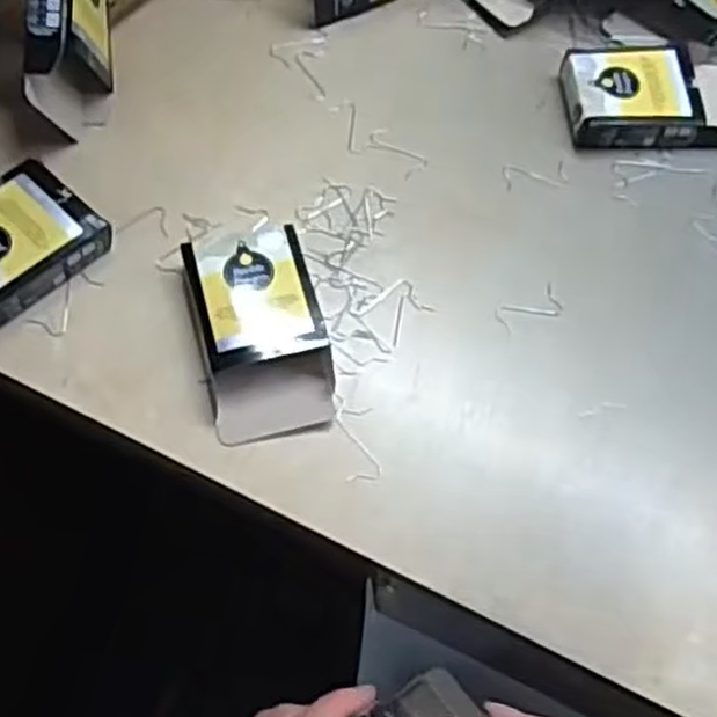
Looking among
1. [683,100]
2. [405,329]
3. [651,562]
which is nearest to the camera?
[651,562]

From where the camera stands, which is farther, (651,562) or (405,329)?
(405,329)

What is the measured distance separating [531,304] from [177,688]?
40.2 cm

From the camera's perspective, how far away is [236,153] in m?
0.48

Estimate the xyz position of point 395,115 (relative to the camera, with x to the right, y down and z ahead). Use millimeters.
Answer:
(21, -136, 490)

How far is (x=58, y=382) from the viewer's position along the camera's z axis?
0.41m

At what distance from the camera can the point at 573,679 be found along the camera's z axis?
0.38 m

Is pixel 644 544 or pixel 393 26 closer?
pixel 644 544

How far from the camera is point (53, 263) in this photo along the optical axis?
16.41 inches

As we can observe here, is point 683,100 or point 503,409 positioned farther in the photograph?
point 683,100

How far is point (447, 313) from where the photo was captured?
43.8cm

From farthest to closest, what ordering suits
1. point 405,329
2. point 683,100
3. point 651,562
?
point 683,100, point 405,329, point 651,562

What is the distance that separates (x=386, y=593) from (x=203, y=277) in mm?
168

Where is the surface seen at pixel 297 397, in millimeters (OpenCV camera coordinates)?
(-28, 18, 407)

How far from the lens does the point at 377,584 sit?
39.2cm

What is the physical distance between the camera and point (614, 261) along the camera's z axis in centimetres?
45.7

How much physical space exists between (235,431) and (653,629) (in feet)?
0.67

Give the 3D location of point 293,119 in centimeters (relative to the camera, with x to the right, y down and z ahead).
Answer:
(-3.6, -13.2, 48.7)

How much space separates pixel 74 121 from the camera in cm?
46.4

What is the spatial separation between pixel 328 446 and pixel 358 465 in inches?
0.65

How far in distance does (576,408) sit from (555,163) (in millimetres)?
147

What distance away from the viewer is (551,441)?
41.2cm

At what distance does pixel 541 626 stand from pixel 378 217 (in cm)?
21.9
